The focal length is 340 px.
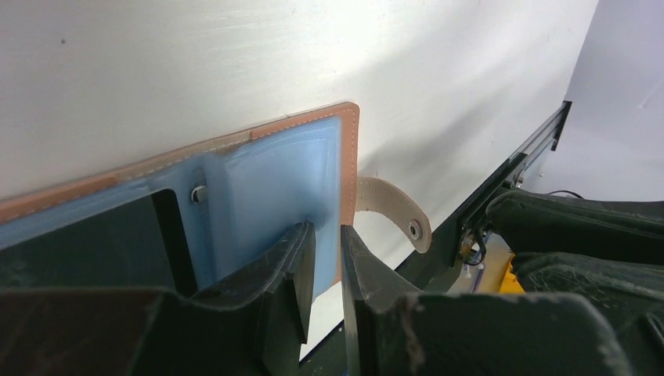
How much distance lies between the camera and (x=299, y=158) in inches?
5.37

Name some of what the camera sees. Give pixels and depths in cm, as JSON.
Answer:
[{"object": "black card", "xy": [94, 244], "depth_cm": 9.1}]

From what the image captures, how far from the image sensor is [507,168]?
422 mm

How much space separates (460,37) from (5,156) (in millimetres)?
219

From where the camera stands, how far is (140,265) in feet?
0.338

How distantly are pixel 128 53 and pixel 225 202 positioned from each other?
2.04 inches

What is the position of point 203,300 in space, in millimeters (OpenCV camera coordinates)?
(-27, 22, 69)

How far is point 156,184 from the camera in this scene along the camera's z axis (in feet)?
0.321

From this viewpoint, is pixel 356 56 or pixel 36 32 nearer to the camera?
pixel 36 32

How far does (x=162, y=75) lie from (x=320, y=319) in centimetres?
16.8

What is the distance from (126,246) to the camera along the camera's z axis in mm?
98

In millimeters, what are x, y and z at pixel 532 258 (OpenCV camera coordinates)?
(60, 20, 104)

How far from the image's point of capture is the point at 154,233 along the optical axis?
4.02 inches

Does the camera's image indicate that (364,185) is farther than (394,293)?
Yes

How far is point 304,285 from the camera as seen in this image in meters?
0.125

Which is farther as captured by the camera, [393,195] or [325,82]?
[393,195]

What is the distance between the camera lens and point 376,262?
0.097 m
